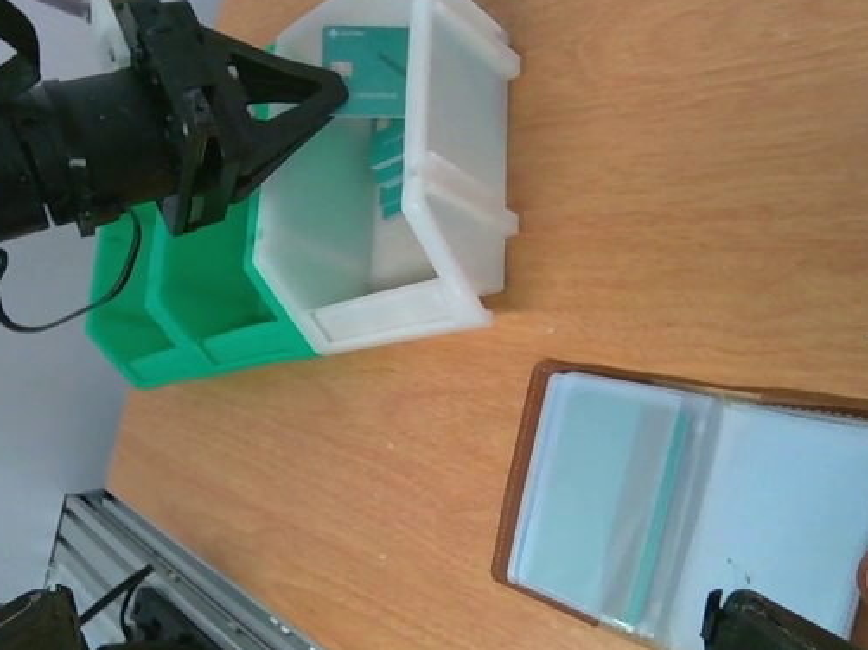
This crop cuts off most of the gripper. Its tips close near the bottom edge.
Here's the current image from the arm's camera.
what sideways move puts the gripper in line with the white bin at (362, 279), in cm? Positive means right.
-1.8

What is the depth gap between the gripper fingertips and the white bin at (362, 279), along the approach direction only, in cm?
32.6

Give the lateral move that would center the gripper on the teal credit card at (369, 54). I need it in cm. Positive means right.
-1.2

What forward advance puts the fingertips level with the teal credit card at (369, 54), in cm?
31.9

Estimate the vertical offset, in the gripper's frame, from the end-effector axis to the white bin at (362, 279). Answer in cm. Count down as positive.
4.9

